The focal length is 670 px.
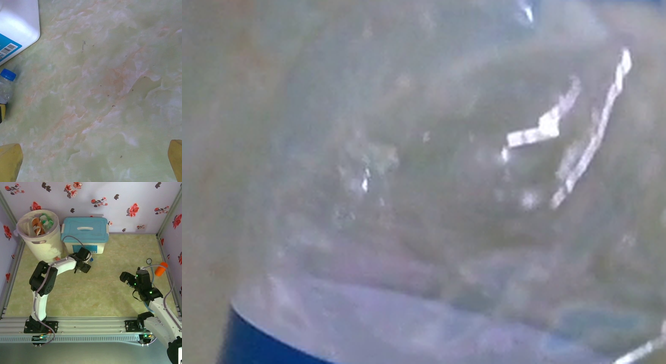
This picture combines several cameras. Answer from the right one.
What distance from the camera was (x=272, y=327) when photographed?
0.202 ft

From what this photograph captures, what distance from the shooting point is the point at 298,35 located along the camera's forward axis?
0.377 ft

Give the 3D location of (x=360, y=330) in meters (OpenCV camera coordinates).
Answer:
(-0.006, 0.013, 0.060)

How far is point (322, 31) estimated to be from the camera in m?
0.114

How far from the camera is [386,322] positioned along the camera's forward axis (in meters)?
0.061

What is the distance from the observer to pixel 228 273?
0.383 feet

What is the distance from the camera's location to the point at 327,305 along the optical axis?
6.2 centimetres

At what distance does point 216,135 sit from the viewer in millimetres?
118

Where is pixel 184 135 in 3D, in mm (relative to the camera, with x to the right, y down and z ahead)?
(-43, -8, 119)

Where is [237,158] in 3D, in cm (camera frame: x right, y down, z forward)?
(-3.3, -0.4, 11.7)

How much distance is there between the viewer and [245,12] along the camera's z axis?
117 mm

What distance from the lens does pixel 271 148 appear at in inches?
4.53
